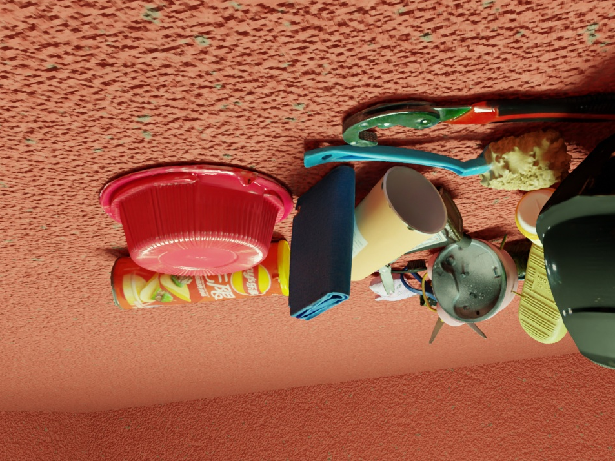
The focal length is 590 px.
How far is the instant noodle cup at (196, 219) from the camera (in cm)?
61.1
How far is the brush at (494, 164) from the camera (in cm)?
54.3
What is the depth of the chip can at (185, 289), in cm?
75.2
